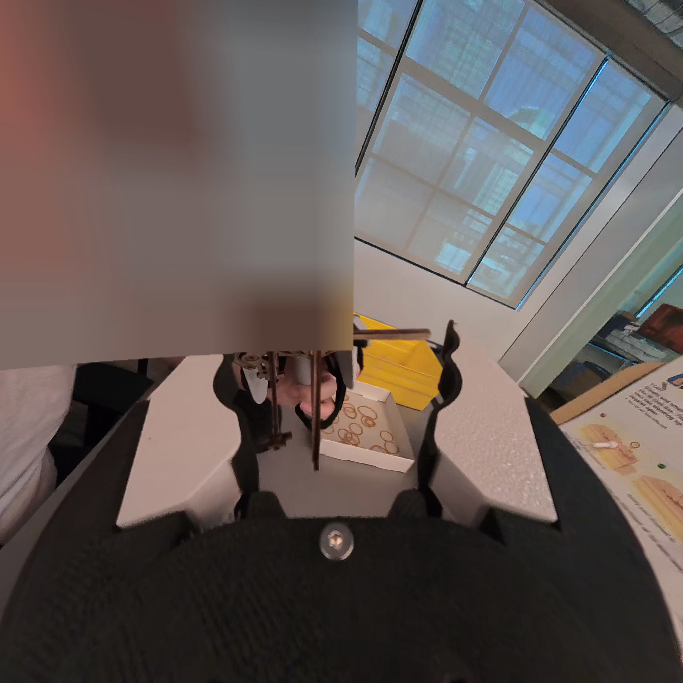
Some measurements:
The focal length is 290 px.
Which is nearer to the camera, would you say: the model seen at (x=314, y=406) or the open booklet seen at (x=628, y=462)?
the model
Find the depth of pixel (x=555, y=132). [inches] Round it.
100 in
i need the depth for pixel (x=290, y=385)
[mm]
271 mm
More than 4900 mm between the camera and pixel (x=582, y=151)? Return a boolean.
false
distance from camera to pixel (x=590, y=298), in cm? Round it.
289 cm
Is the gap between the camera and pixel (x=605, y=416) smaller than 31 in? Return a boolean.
true
